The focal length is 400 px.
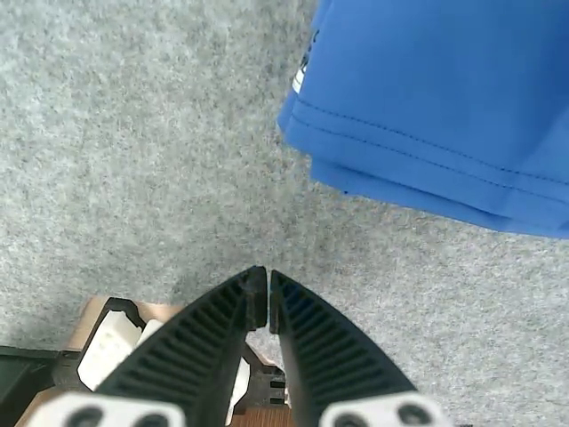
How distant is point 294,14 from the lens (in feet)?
0.544

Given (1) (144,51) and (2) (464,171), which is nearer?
(2) (464,171)

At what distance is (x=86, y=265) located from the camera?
23.6cm

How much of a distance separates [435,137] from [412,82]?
0.022 metres

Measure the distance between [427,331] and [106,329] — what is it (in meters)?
0.193

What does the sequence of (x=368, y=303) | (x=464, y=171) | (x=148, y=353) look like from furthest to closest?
(x=368, y=303), (x=464, y=171), (x=148, y=353)

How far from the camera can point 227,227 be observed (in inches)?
8.50

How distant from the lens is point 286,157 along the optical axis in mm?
196

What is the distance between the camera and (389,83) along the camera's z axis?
13.6 centimetres

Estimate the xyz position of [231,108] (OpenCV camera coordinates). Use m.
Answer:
(-0.029, -0.049, 0.186)

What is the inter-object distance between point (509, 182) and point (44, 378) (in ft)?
1.024

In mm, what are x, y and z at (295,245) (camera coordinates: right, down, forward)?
(1, 18, 220)

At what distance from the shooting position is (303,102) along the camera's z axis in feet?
0.458

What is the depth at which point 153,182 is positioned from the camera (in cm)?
20.7

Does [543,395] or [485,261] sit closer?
[485,261]

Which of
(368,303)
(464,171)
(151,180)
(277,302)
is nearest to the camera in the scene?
(277,302)

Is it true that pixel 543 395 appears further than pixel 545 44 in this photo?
Yes

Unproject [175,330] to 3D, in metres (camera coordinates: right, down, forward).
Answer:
(-0.029, 0.029, 0.099)

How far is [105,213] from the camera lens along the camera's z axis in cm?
21.8

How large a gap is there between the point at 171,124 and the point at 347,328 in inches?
5.33

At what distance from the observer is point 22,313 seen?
0.850 ft

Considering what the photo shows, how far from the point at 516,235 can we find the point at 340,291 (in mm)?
98

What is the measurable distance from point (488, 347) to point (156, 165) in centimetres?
22.1
